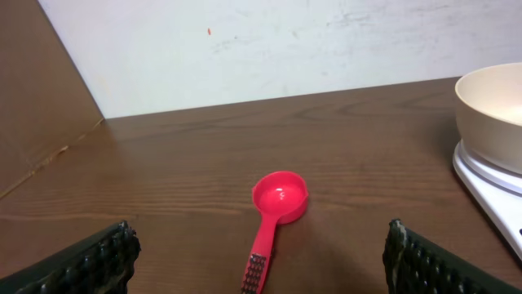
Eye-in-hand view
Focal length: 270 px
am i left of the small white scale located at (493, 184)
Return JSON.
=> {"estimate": true}
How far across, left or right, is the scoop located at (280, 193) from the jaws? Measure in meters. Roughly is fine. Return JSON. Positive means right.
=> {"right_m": 0.02}
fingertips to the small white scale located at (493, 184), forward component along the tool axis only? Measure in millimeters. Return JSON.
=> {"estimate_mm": 155}
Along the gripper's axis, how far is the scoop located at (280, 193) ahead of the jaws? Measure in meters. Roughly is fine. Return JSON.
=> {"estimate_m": 0.20}
